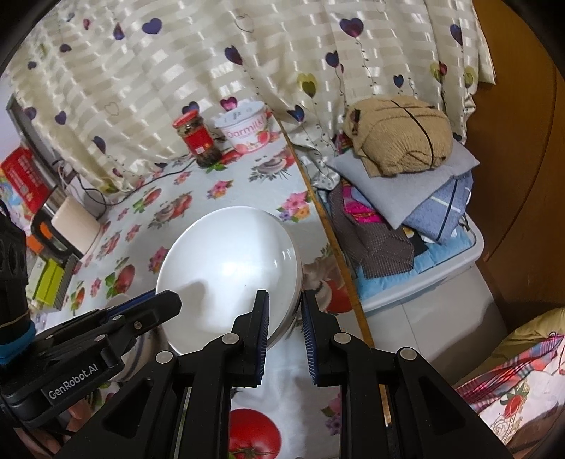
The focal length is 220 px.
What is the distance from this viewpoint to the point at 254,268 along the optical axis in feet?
0.559

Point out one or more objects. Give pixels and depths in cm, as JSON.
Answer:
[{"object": "white plate", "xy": [230, 272], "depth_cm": 17.5}]

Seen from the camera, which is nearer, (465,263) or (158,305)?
(158,305)

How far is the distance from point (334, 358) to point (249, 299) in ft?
0.349

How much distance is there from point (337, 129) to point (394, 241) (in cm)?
35.7

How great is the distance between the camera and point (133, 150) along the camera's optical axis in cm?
48.1

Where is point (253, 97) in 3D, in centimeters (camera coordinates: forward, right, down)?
(48.4, -7.4, -37.7)

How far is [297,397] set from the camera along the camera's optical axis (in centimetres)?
15.8

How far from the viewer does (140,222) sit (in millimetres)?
439

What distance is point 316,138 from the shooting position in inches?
21.90

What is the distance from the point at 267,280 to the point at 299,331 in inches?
2.88

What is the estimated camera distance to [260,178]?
365 millimetres

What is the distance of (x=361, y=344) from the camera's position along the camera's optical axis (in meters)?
0.073

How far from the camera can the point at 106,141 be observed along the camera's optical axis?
414 millimetres

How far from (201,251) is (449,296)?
96.5cm

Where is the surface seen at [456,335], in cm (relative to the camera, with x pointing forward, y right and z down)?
(59.5, 69.9, 38.2)

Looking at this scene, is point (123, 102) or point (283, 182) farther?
point (123, 102)

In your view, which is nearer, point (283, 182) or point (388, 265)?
point (283, 182)
